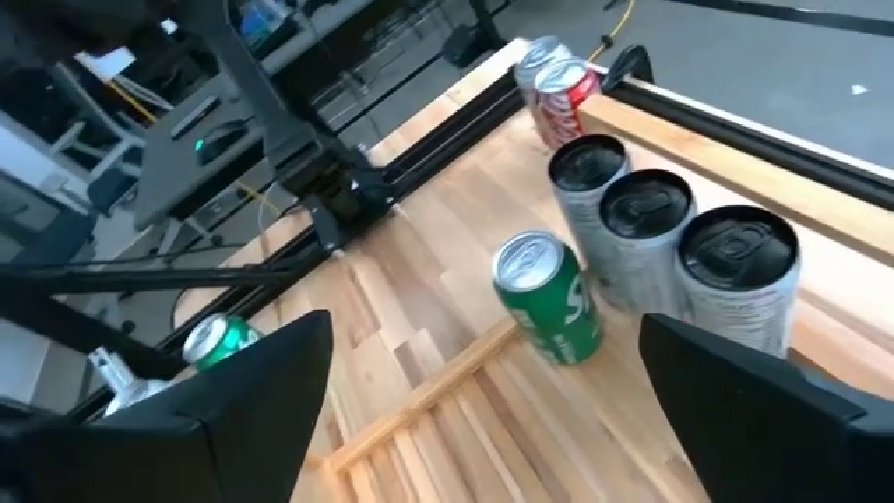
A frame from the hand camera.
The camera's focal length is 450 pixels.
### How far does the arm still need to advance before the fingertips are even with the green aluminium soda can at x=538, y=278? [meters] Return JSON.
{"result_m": 0.193}

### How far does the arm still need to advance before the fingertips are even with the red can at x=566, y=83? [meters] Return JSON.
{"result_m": 0.381}

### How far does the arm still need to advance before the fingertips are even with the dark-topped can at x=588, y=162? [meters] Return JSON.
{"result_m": 0.221}

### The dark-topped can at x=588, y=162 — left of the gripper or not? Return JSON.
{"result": false}

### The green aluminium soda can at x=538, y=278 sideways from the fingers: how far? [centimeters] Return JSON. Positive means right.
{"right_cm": 4.7}

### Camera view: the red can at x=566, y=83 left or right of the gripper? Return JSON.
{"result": "right"}

